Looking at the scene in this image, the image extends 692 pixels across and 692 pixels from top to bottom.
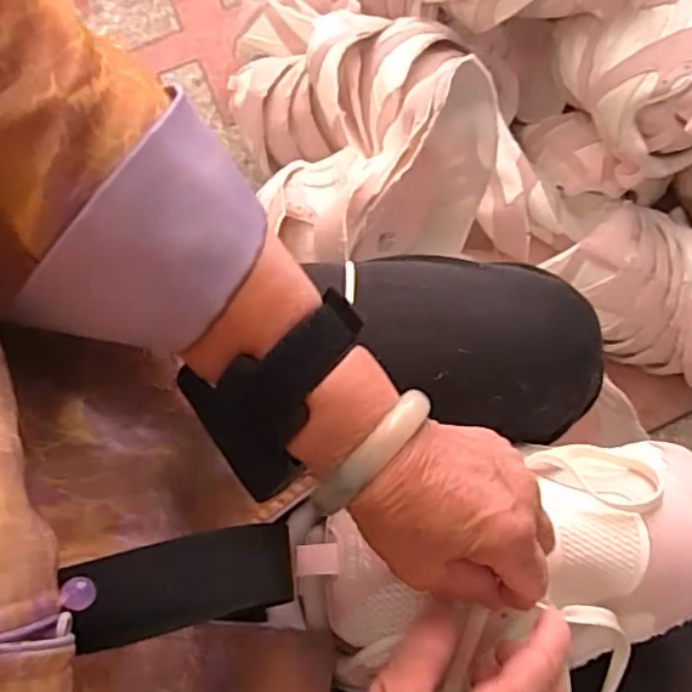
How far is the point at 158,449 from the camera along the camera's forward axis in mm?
332

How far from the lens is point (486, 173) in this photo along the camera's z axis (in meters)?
0.651

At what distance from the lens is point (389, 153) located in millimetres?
561

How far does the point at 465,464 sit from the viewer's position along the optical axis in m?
0.282

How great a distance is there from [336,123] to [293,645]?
548 mm

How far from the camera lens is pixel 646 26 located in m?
0.636

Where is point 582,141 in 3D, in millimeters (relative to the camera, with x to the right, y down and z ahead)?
(261, -224, 750)

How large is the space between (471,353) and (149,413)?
0.542 ft

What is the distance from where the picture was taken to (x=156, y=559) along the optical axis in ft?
0.817

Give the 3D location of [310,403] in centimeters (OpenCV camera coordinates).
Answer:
(-1.3, 2.3, 26.7)

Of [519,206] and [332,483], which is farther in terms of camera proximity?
[519,206]

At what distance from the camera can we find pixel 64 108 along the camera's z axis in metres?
0.235

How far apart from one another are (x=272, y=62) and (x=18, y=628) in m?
0.763

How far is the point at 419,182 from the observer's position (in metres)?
0.622

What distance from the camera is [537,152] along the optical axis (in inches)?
30.88

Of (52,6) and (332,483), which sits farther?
(332,483)

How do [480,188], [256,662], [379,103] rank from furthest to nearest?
[379,103]
[480,188]
[256,662]

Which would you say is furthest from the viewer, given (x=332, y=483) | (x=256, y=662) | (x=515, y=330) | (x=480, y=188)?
(x=480, y=188)

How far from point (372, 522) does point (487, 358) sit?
13.3 centimetres

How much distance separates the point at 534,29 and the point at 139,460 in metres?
0.858

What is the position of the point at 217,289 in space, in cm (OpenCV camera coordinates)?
(-4.4, -1.9, 25.6)

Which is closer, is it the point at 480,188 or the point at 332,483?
the point at 332,483

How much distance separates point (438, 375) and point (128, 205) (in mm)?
187
